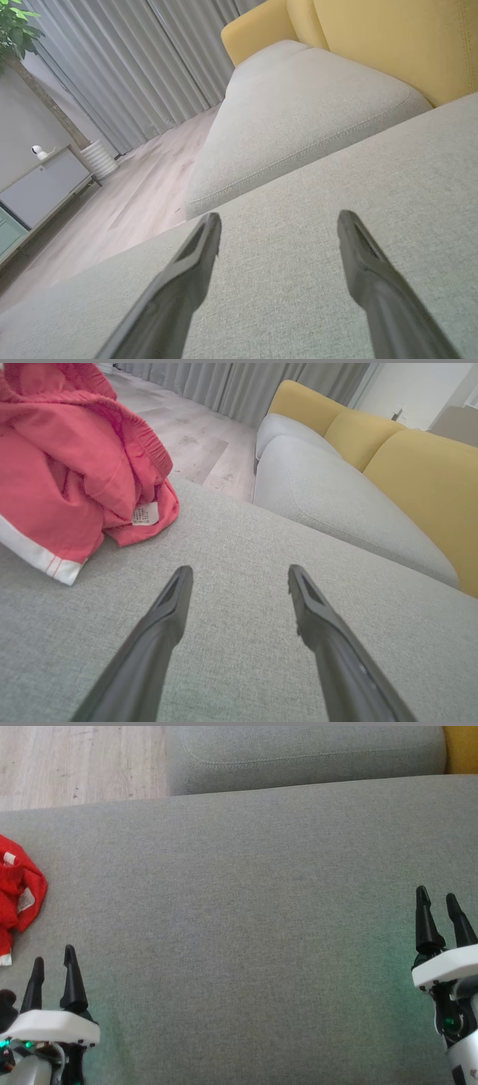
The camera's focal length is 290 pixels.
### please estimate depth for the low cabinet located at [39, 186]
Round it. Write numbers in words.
Two hundred forty-seven centimetres

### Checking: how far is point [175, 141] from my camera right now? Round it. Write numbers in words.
Three hundred seven centimetres

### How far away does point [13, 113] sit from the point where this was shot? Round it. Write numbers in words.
Two hundred ninety-nine centimetres

